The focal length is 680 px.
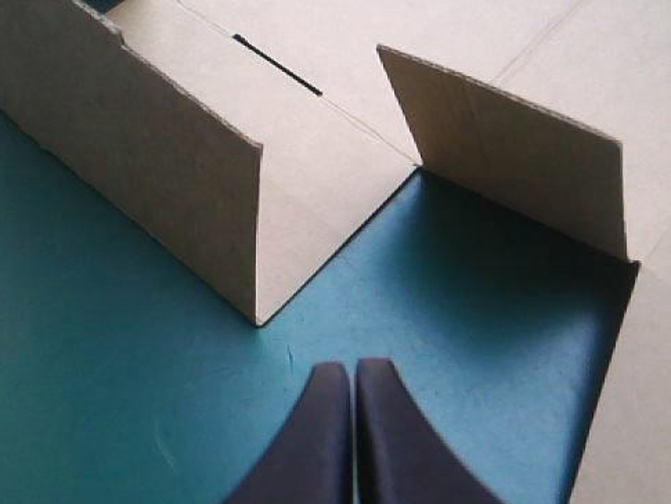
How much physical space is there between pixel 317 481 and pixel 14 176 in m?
0.27

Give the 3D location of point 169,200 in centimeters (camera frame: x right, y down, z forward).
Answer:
(-6.1, -1.9, 25.2)

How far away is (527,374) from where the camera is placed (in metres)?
0.26

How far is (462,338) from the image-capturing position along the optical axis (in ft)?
0.88

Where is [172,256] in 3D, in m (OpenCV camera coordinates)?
(-0.067, 0.002, 0.284)

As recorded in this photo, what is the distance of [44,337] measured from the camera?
0.877 feet

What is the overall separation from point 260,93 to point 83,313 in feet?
0.42

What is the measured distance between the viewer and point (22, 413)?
0.833 ft

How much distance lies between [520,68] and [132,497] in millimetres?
253

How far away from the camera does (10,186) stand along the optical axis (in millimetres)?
298

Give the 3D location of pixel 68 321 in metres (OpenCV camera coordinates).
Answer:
(-0.104, 0.027, 0.270)

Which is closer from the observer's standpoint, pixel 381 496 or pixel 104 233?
pixel 381 496

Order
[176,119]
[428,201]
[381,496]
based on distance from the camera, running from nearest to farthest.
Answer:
[381,496] < [176,119] < [428,201]

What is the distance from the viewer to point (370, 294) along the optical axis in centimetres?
27.7

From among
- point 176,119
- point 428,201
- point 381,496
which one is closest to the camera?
point 381,496

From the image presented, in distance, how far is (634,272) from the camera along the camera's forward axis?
284 mm

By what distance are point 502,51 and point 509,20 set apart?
2.1cm

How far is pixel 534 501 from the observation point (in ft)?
0.79

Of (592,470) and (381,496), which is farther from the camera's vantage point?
(592,470)

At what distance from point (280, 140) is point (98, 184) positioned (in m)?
0.08

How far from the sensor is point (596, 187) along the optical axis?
247 millimetres

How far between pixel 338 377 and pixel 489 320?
0.17m
